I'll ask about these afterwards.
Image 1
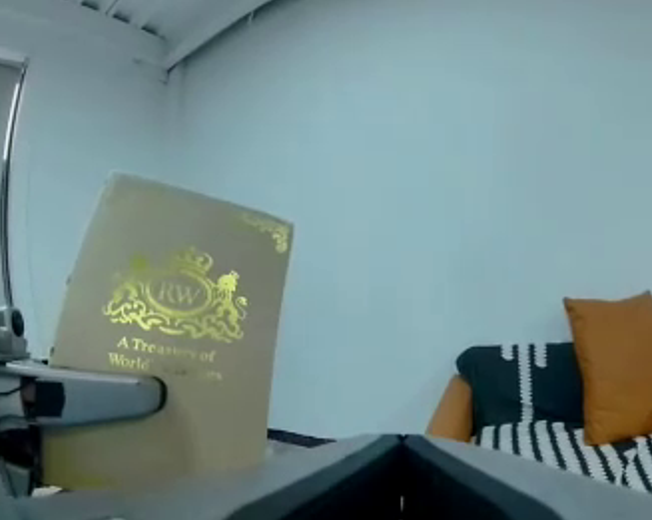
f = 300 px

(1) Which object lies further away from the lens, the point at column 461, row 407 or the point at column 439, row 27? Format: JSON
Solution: {"value": "point at column 439, row 27"}
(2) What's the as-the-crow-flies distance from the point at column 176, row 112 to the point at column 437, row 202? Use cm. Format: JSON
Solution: {"value_cm": 202.1}
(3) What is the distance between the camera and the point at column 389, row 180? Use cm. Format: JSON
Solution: {"value_cm": 129.7}
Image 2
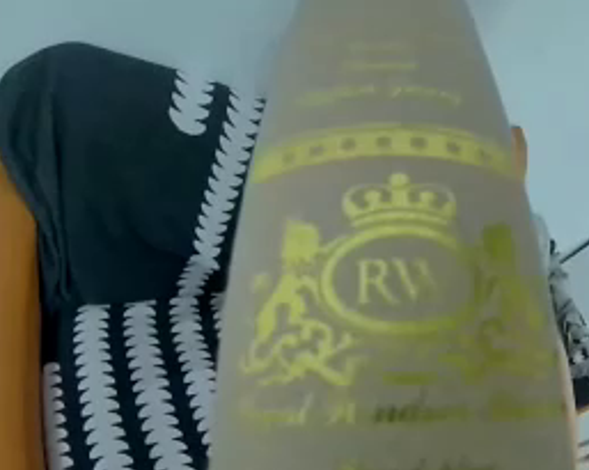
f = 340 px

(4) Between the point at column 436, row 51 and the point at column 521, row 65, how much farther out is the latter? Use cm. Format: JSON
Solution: {"value_cm": 42.7}
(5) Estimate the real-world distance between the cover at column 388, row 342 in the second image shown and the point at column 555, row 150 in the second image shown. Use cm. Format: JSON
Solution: {"value_cm": 94.5}
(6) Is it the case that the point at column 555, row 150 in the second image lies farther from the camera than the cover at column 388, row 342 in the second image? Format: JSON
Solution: {"value": true}
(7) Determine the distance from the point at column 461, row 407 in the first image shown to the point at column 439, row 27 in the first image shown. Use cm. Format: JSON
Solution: {"value_cm": 164.1}
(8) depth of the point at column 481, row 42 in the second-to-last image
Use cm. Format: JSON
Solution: {"value_cm": 106.0}
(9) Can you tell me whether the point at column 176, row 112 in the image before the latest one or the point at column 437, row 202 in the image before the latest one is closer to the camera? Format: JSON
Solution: {"value": "point at column 437, row 202 in the image before the latest one"}
